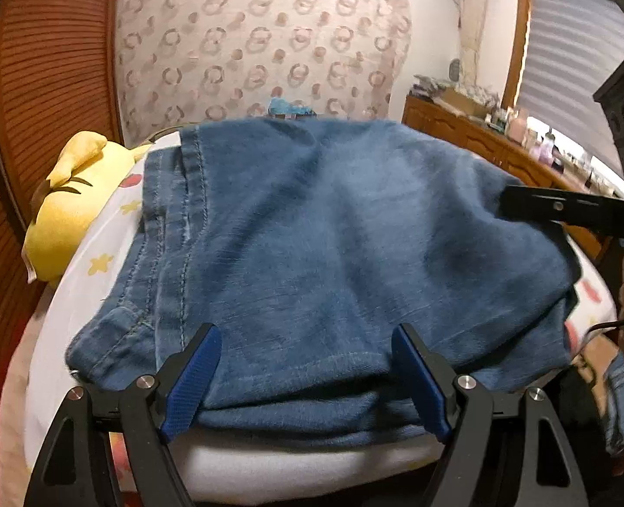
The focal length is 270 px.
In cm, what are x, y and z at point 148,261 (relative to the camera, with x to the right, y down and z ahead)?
(-10.2, 0.4, 14.6)

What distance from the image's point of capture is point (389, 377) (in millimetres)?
104

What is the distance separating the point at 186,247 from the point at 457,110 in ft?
6.58

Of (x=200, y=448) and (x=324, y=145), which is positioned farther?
(x=324, y=145)

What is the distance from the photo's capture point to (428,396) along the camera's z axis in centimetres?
7.1

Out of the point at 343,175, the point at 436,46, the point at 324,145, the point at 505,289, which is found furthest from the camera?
the point at 436,46

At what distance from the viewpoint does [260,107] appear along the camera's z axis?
178.7 cm

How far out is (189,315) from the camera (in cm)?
11.5

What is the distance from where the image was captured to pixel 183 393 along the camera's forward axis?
0.230 feet

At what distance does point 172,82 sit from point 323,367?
2128mm

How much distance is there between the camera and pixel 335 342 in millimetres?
114

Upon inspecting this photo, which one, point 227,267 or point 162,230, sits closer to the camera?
point 227,267

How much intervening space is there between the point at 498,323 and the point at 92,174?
667mm

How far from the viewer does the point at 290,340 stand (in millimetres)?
113

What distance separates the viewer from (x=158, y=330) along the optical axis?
0.355ft

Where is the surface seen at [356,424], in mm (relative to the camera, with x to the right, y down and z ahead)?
(19, 71, 95)
